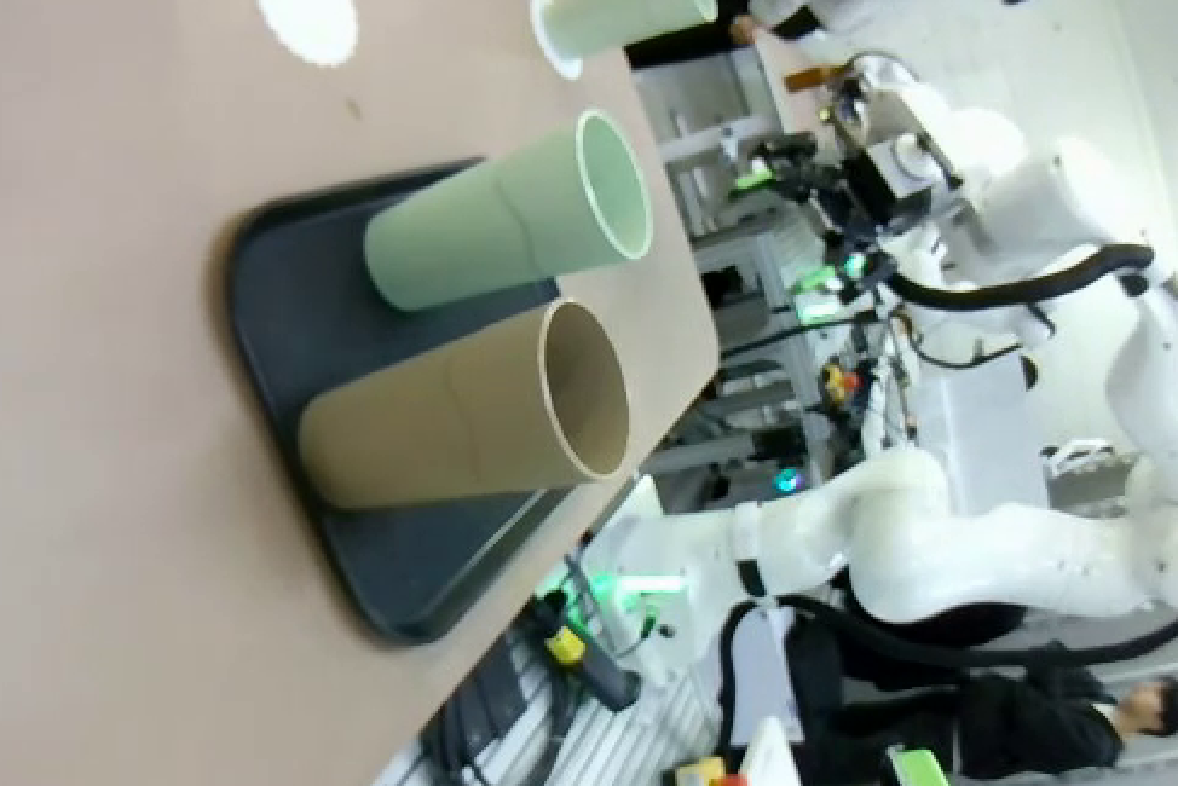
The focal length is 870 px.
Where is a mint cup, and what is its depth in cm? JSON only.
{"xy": [562, 206], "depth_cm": 42.2}
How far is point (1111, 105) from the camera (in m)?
3.550
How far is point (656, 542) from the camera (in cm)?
110.7
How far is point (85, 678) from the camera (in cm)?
30.0
